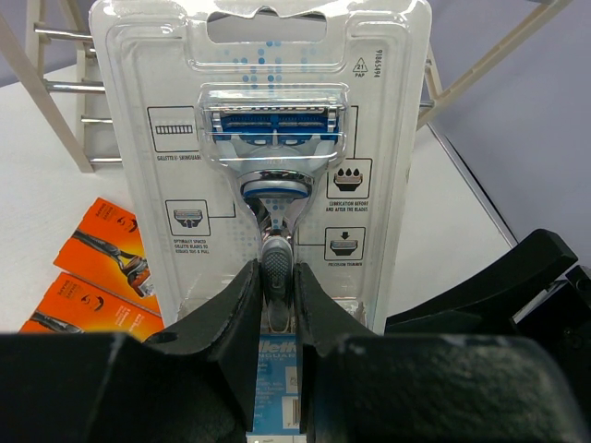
Depth to pixel (290, 18), please.
A: 18.5 centimeters
B: 10.4 centimeters
C: 5.9 centimeters
Answer: B
Is pixel (54, 307) farther from the camera than pixel (379, 68)?
A: No
B: Yes
Answer: B
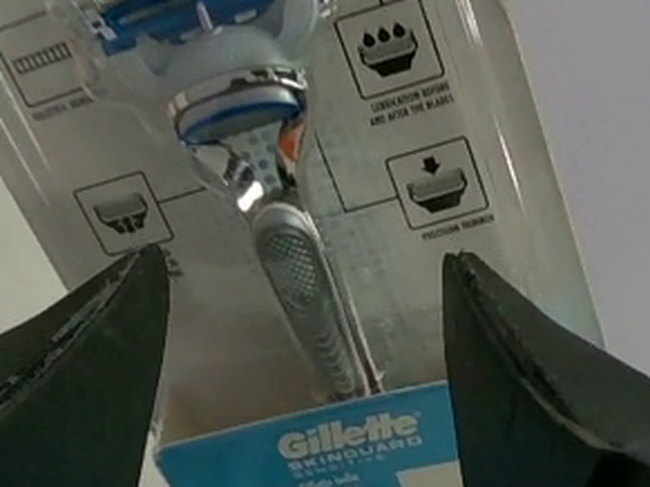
Depth to pixel (610, 224), please.
A: 77.6 centimeters
B: 38.0 centimeters
Answer: A
Is pixel (135, 30) farther from the camera than pixel (63, 309)?
A: No
B: Yes
Answer: B
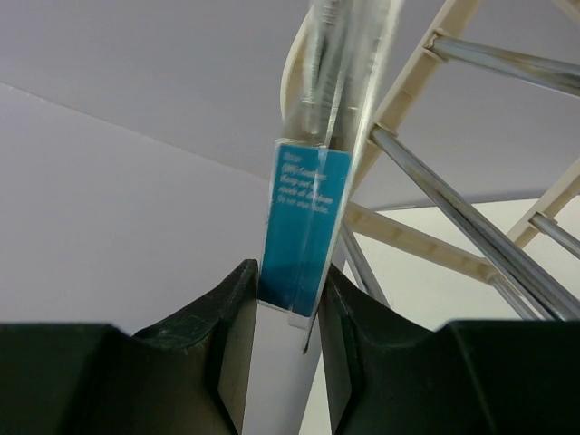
Depth to pixel (517, 277), please.
A: 4.6 centimeters
B: 11.2 centimeters
C: 7.2 centimeters
D: 2.9 centimeters
Answer: B
Is pixel (492, 130) farther from the camera than pixel (97, 177)?
A: Yes
B: No
Answer: B
